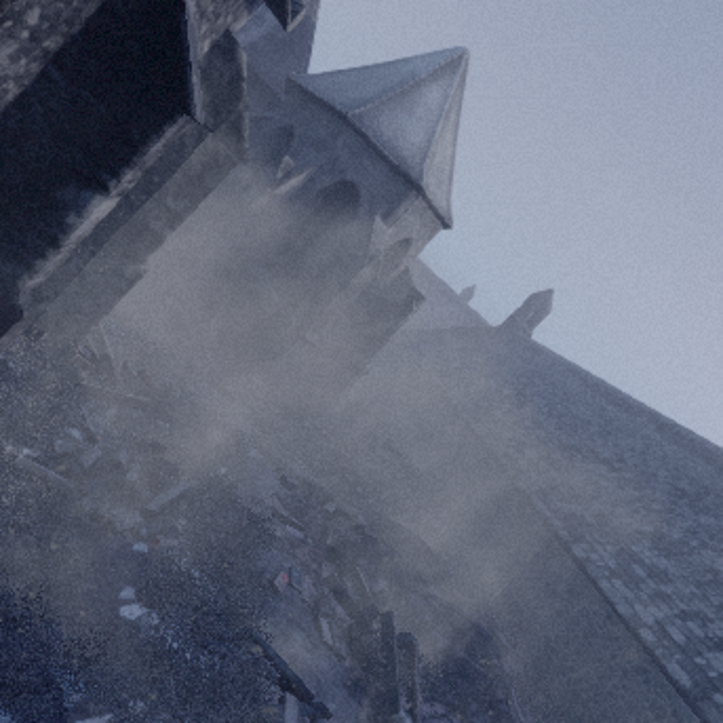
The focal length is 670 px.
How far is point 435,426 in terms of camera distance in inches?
1280

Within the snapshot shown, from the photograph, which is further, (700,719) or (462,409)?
(462,409)

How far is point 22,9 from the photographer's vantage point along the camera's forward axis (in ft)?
17.2

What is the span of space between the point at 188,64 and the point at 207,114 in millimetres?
4649

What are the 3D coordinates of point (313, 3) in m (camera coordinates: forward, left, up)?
(24.57, 1.67, 13.19)

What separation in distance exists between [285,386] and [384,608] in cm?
1021

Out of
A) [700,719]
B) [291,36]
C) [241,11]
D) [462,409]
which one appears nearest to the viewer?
[241,11]

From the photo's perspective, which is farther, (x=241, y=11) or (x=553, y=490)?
(x=553, y=490)

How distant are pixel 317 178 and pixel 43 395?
1053 centimetres

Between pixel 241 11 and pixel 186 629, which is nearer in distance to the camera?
pixel 186 629

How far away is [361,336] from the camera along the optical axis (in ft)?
71.8

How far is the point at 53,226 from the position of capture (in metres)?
6.66

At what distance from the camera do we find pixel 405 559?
1593 centimetres

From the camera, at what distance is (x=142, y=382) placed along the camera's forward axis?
12.8 metres

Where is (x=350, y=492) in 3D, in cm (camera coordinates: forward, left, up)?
(1760, 17, -332)

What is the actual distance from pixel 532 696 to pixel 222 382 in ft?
34.3

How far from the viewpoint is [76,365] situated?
11805 millimetres

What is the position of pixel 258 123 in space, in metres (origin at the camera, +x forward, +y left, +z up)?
(20.03, 2.93, 7.04)

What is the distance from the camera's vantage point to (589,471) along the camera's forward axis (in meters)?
23.8

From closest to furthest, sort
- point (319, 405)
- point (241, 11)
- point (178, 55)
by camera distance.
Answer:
point (178, 55) → point (241, 11) → point (319, 405)

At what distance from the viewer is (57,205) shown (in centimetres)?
662

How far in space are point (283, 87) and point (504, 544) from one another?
17243mm

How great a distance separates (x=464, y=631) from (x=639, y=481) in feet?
38.1
